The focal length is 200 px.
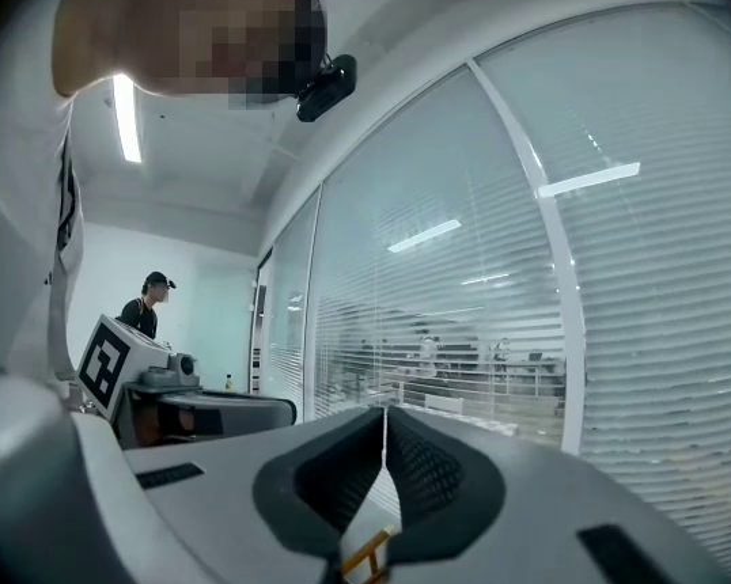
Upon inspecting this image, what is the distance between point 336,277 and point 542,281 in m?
0.77

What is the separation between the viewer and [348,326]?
78.4 cm

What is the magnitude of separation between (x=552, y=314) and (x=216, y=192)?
356.6 centimetres

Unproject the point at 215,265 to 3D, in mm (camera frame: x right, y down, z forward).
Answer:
(-1905, -357, 2334)

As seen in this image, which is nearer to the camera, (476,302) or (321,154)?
(476,302)

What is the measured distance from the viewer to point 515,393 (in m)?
0.32

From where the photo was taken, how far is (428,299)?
0.54 metres

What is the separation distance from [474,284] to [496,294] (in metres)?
0.06

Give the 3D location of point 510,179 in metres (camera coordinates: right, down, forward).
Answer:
(0.344, -0.282, 0.399)

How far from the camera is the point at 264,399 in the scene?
134 mm

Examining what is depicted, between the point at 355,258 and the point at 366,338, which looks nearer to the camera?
the point at 366,338

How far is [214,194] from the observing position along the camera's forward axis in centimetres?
242.5

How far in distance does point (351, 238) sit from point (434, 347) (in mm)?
593

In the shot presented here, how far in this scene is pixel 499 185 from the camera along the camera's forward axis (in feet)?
1.38

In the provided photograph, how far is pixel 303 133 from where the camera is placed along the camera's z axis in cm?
194.1

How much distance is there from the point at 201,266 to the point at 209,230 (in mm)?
504

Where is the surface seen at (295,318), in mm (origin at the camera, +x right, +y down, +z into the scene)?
(-416, 153, 1187)

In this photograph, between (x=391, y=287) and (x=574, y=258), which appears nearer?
(x=574, y=258)

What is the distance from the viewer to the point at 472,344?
1.372 ft

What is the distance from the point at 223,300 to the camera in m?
2.33

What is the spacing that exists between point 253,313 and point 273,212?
1277 mm

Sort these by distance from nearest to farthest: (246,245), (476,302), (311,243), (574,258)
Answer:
(574,258)
(476,302)
(311,243)
(246,245)

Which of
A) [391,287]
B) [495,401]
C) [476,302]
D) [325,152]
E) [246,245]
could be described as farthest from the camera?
[246,245]
